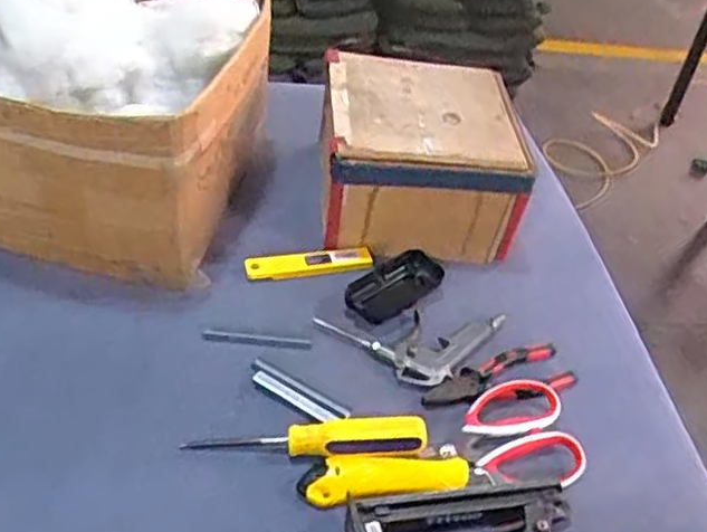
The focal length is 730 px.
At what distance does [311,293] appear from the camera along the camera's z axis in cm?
73.3

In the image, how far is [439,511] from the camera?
0.563 metres

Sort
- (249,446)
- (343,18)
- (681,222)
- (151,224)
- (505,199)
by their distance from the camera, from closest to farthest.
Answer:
(249,446), (151,224), (505,199), (343,18), (681,222)

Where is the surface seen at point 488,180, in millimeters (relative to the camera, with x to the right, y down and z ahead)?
(137, -87, 735)

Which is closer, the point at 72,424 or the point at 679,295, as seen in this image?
the point at 72,424

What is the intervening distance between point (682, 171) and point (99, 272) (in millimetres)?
2103

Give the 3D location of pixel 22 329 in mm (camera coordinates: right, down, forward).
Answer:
(-310, 59, 682)

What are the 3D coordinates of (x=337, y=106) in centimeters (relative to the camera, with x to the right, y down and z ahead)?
(-1.6, -16.6, 75.6)

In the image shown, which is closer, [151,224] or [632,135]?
[151,224]

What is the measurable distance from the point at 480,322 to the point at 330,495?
245mm

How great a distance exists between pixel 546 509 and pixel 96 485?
358 mm

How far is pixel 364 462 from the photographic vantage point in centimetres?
58.6

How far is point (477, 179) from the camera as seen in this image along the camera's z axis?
734 mm

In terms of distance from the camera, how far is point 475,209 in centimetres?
75.8

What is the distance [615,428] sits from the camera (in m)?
0.677

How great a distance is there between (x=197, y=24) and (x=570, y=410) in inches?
19.78

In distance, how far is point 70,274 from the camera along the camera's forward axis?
0.724 metres

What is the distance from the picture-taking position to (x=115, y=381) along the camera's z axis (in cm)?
65.6

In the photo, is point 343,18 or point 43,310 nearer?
point 43,310

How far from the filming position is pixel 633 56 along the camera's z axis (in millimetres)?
2582

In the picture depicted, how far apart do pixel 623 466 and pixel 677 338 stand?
1.329 meters

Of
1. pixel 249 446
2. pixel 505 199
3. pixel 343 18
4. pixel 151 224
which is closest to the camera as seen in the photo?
pixel 249 446

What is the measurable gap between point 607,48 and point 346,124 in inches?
83.29
